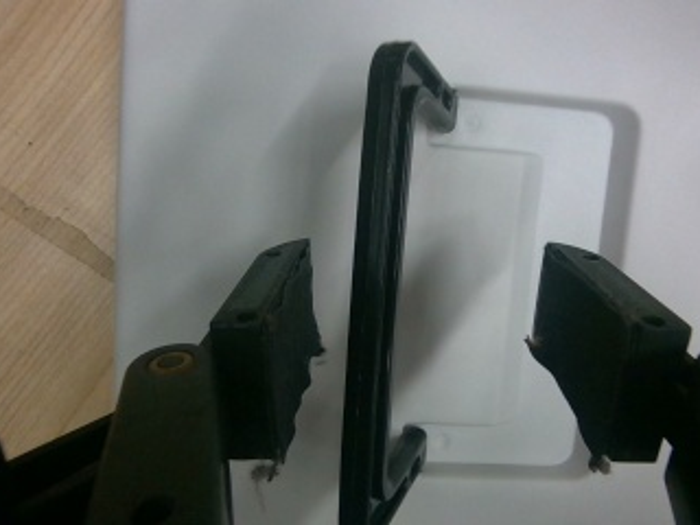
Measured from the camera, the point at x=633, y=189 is 5.3 inches away.
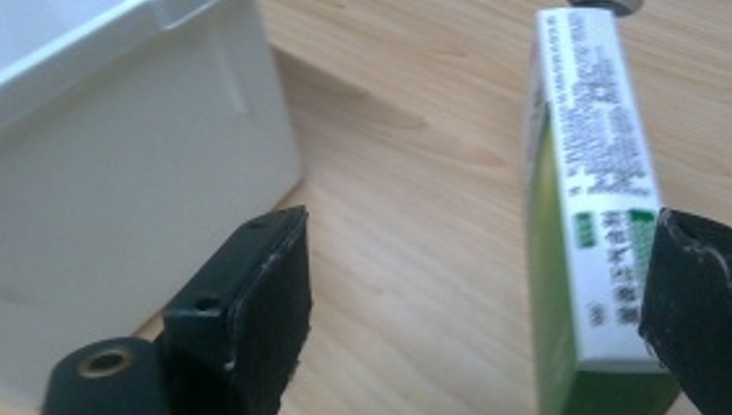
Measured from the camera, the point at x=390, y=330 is 9.3 inches away.
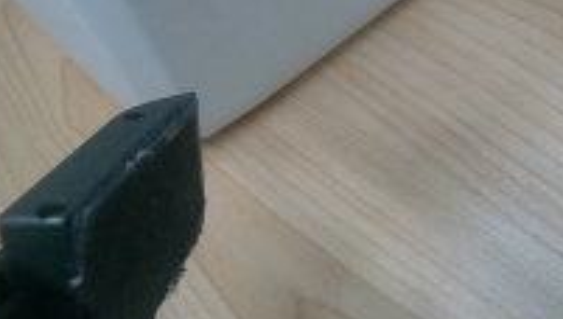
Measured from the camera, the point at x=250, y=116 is 6.9 inches away.
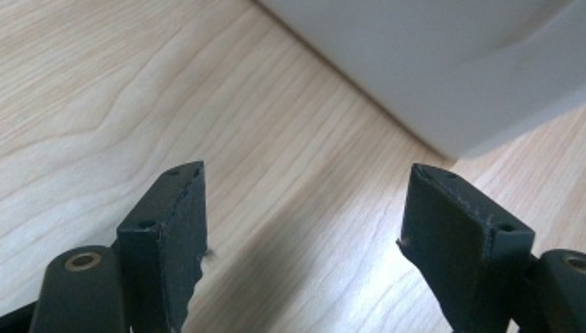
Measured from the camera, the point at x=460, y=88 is 5.3 inches away.
